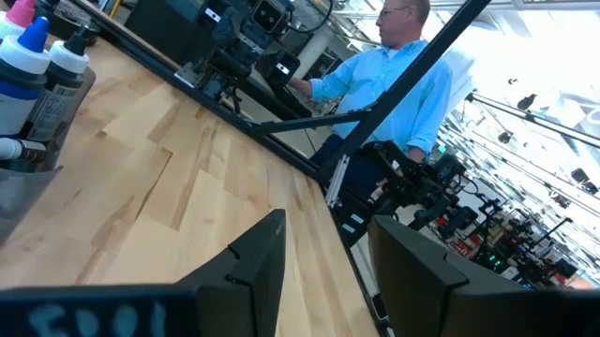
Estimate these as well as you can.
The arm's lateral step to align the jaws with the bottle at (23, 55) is 18.6 cm to the left.
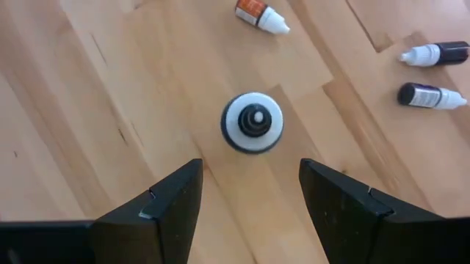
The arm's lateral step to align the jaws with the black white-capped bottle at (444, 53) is 15.7 cm to the right.
